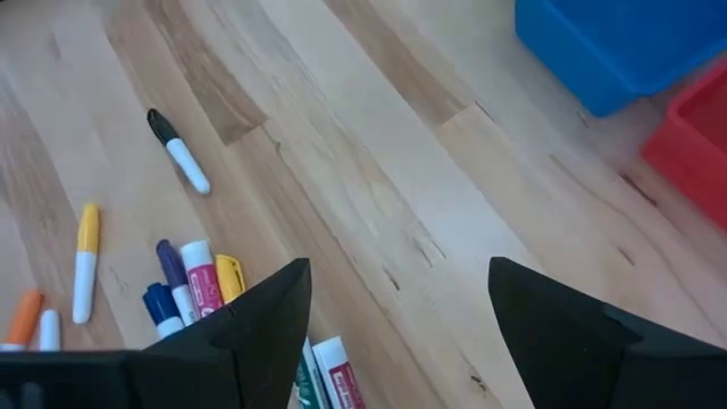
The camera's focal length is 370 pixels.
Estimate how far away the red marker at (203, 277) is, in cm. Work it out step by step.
True span ≈ 1.9 cm
Edge pixels: (188, 282), (216, 274)
Span in pixels = √((216 − 188)² + (282 − 274)²) = 29 px
Distance from the camera = focal length × true span ÷ span in pixels = 370 × 1.9 ÷ 29 = 24.2 cm
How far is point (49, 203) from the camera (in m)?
0.295
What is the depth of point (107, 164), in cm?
29.6
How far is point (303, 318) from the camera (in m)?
0.096
